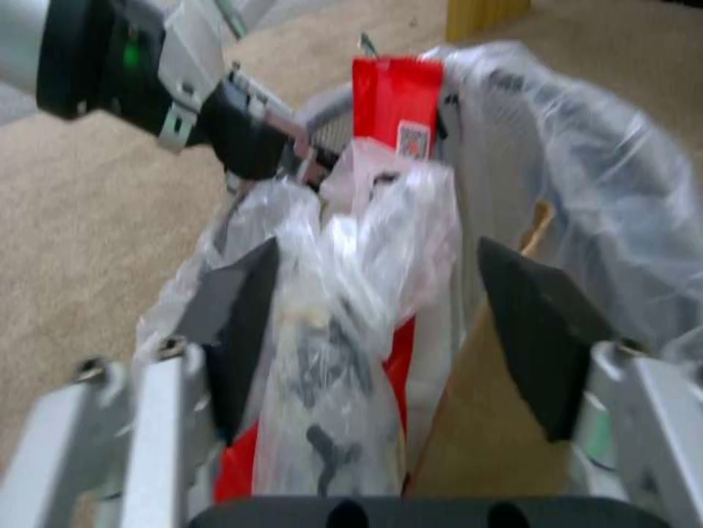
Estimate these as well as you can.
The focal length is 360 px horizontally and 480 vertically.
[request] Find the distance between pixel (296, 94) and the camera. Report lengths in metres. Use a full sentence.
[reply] From the look of it, pixel (296, 94) is 1.02 meters from the camera.
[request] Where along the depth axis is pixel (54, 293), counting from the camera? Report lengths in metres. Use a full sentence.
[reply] From the look of it, pixel (54, 293) is 0.60 meters from the camera.
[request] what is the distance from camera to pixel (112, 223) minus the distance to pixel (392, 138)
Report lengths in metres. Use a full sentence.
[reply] Measured from the camera, pixel (112, 223) sits behind pixel (392, 138) by 0.53 meters.
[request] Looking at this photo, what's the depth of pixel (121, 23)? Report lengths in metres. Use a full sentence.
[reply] Seen from the camera, pixel (121, 23) lies at a depth of 0.15 meters.
